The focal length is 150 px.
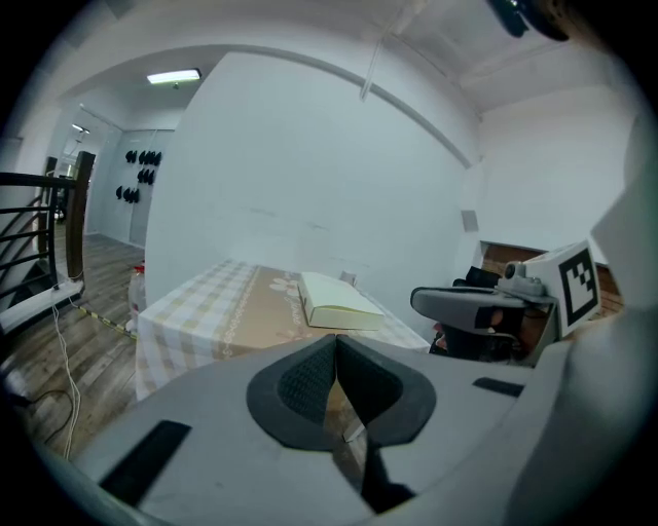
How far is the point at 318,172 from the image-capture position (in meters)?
0.788

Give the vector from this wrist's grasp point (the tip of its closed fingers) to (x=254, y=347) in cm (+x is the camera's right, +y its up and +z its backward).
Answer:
(-16.2, -12.0, -15.6)

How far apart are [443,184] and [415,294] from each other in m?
1.412

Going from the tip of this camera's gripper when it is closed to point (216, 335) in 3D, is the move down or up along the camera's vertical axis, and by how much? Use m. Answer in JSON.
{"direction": "down", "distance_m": 0.098}

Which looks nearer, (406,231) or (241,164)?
(241,164)

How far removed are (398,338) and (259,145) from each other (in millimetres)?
1080

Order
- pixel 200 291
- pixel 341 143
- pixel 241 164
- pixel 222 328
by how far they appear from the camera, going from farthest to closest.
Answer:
pixel 341 143 → pixel 241 164 → pixel 200 291 → pixel 222 328

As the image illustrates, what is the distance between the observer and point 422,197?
1.015 m

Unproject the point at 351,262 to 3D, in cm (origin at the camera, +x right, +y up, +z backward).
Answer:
(11.8, -1.0, -95.3)

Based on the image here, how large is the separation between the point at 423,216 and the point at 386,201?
0.356 meters

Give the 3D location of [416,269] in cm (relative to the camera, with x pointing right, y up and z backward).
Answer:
(66.5, -6.9, -112.7)

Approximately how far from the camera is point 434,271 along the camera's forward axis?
1.198 metres

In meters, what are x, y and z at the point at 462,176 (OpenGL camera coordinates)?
(1.249, 0.817, -1.118)

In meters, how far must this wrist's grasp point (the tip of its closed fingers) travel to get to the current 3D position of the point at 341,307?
0.320

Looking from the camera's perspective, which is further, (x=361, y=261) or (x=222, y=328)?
(x=361, y=261)

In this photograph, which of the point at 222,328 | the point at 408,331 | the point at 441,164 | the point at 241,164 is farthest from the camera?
the point at 441,164

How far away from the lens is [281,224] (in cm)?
79.4

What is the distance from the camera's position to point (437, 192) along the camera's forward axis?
3.444 feet

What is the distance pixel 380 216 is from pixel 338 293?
64.0cm

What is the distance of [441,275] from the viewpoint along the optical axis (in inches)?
48.81

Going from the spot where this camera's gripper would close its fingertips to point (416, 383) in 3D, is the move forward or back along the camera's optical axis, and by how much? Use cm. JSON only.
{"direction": "back", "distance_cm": 6.4}

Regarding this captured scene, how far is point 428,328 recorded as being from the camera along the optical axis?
1347mm

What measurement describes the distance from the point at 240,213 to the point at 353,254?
0.682 m

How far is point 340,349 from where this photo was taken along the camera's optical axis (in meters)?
0.097

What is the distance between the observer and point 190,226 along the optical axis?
0.653 meters

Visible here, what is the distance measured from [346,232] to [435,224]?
0.779 metres

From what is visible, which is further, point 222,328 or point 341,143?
point 341,143
